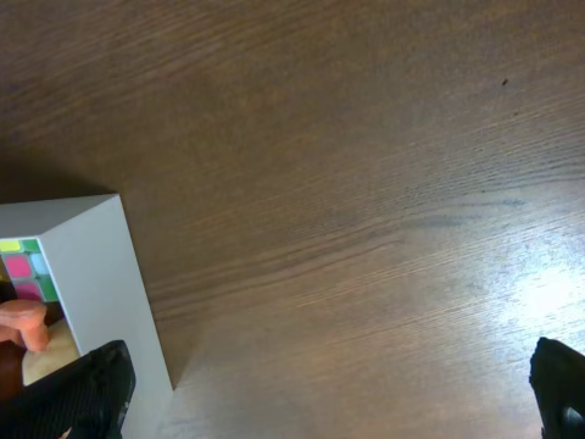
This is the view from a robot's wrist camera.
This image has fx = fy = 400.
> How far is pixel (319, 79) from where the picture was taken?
27.6 centimetres
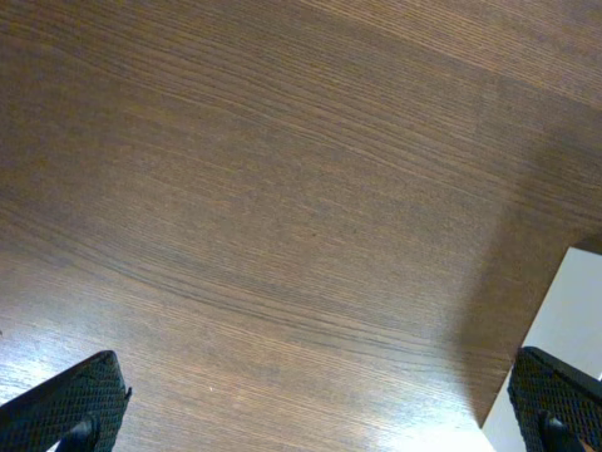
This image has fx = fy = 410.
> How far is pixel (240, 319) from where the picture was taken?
36.7 centimetres
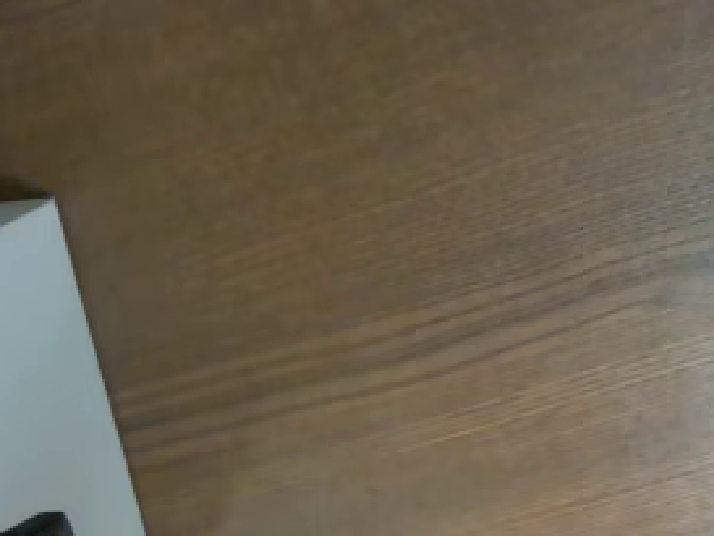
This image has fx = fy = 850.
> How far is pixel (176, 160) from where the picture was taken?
31.3 centimetres
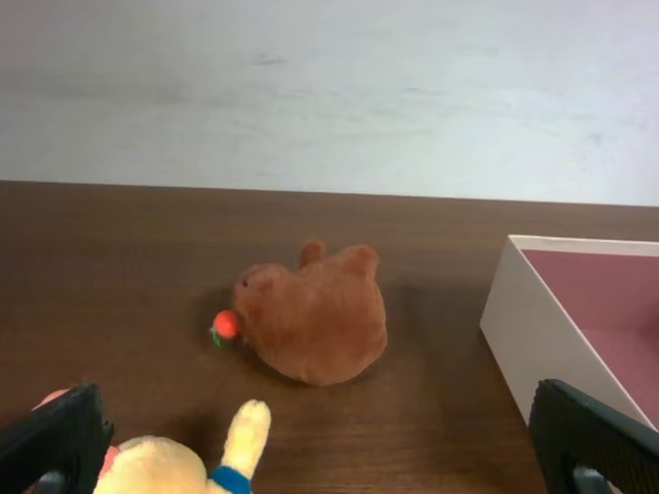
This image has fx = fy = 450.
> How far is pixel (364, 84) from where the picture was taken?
56.1 centimetres
